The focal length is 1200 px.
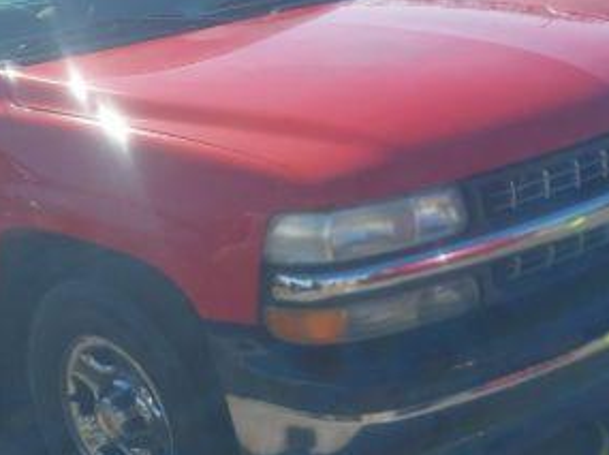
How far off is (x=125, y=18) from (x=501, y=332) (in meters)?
1.76

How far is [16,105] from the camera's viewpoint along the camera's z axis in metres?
3.42

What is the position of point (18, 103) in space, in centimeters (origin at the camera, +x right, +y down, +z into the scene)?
(-83, -36, 342)

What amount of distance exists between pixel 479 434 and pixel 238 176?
2.73ft

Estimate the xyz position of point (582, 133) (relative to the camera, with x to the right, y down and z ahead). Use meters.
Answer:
(0.69, -0.24, 3.12)

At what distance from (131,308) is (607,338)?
1.20 m

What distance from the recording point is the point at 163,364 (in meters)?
3.09

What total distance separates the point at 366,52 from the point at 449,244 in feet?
2.69

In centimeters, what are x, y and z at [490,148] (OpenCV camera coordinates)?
(44, -19, 294)

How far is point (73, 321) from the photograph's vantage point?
3.34 meters

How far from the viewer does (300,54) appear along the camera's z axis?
3485 mm

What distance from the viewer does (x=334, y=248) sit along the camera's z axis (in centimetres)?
277

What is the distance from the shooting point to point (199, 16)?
4.03 metres

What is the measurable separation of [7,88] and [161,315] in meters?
0.90

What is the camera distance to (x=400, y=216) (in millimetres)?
2814

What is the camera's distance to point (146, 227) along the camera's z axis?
9.78 ft

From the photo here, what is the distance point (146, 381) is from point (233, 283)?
0.52 m

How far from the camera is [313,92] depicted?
3129 mm
